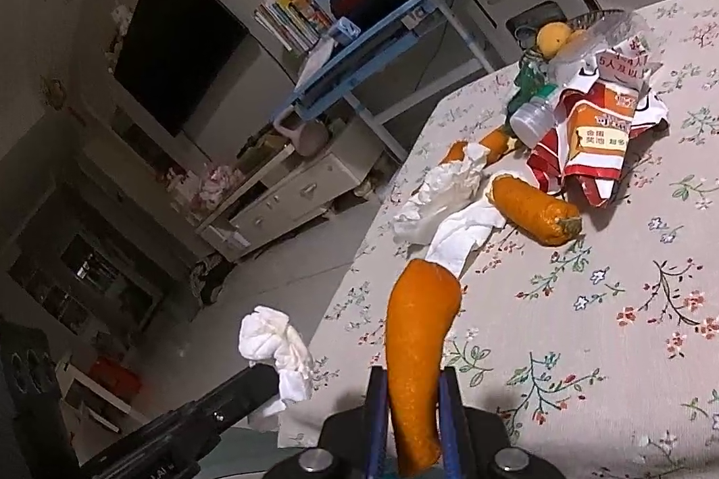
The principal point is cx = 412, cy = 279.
If the camera's axes are x forward, y right, z down, what are the coordinates of the carrot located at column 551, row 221 relative to the camera, in millimetres?
(246, 84, -36)
